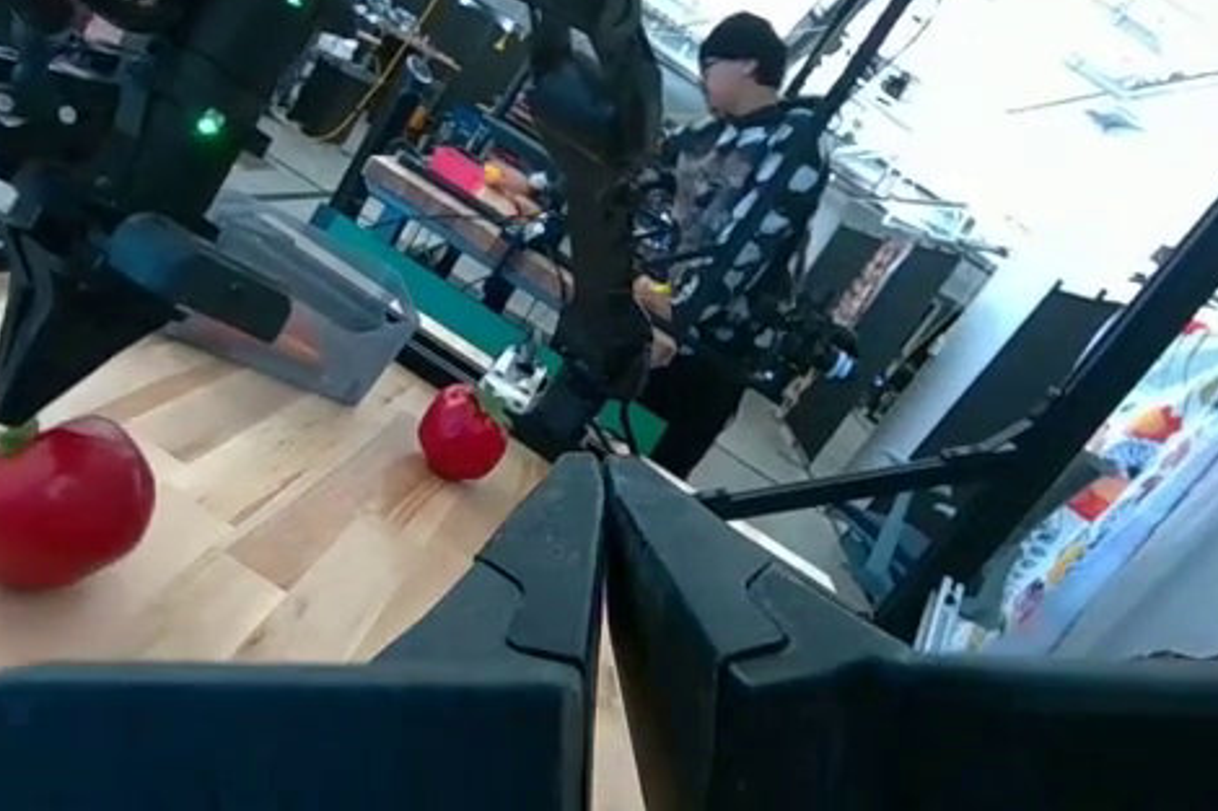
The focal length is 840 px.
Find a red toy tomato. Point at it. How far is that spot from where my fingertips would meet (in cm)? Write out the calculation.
Where the fingertips would meet: pixel (609, 498), depth ≈ 11.0 cm
Red toy tomato: pixel (55, 498), depth ≈ 31.0 cm
Ahead = object depth − fingertip depth = 31.0 − 11.0 = 20.0 cm
Right of the fingertips ≈ -18.7 cm
Down from the fingertips ≈ 3.6 cm
Total distance = √(ahead² + right² + down²) = √(20.0² + (-18.7)² + 3.6²) = 27.6 cm
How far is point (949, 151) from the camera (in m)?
4.68
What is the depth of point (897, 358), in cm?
506.0
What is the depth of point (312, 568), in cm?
44.5
